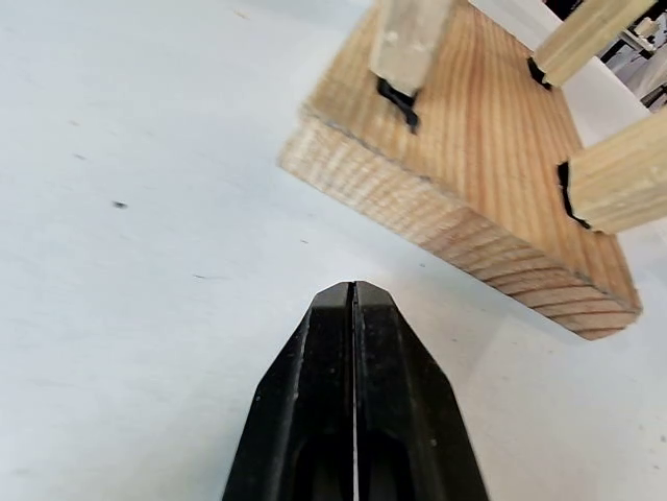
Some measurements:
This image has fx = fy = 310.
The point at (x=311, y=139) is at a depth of 10.8 centimeters.
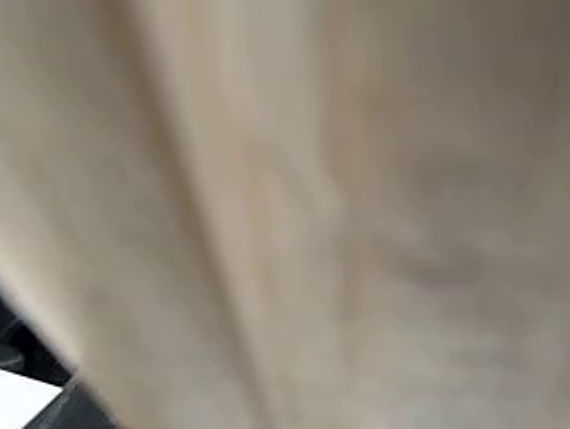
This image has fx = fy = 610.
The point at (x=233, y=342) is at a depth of 4.7 centimeters.
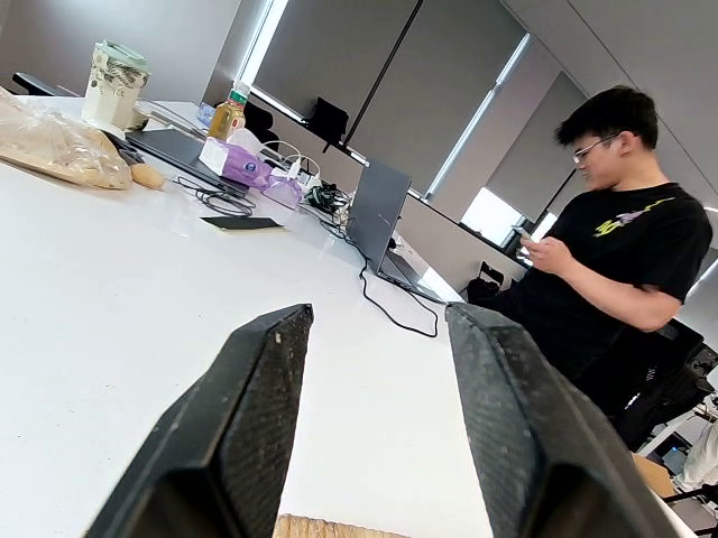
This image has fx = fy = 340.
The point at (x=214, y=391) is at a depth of 6.0 centimeters.
